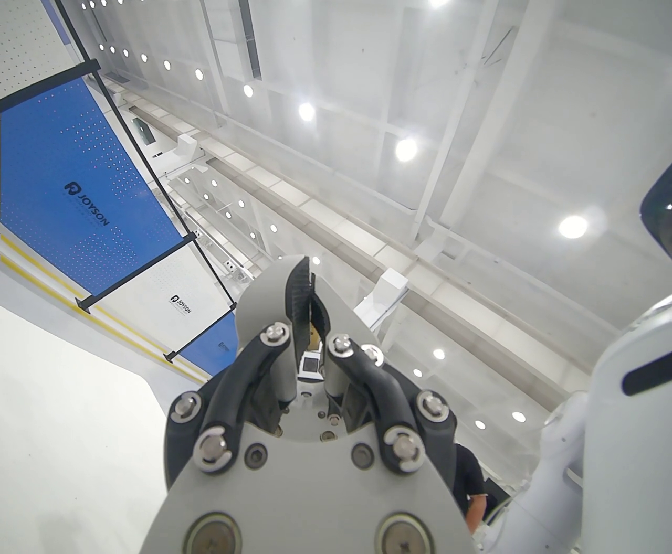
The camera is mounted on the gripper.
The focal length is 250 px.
pixel <189, 375> z distance from camera: 3.47m
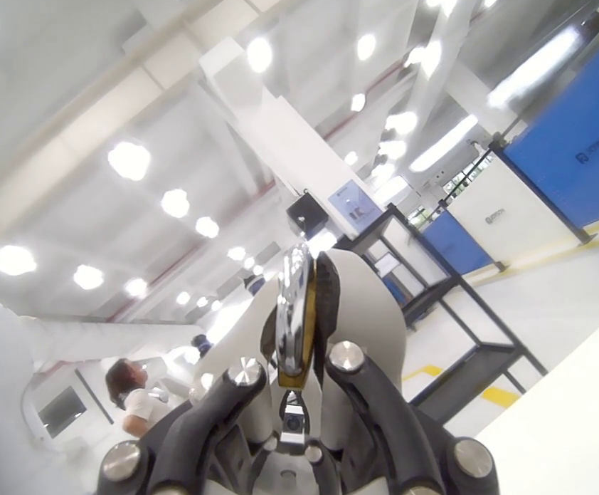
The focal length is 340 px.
pixel <61, 312> z distance from camera: 4.25m
